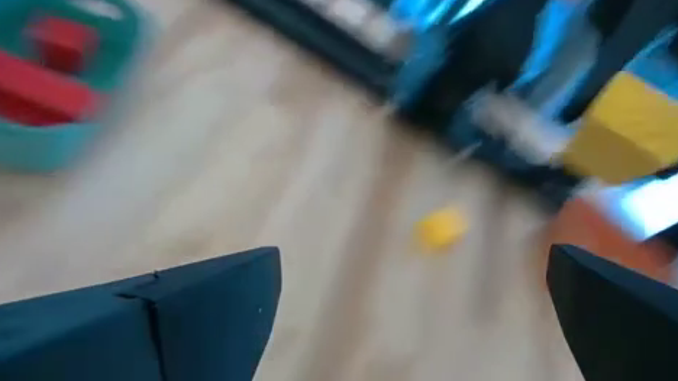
Q: Which way should I jog the tool to line it up with the red block near x=65, y=41, left or right?
A: Left, judging by the image.
Q: The yellow block near x=638, y=131 — how far ahead of the fingertips along the approach axis, in centimeters?
A: It's 3.2 cm.
Q: Compute the lateral displacement of the yellow block near x=638, y=131 from the center of the fingertips. In centimeters, please.
A: Best guess: 6.4 cm to the right.
Q: If the hand keeps moving straight where it points, how far until the fingertips are level with the red block near x=65, y=41, in centimeters?
A: 27.3 cm.
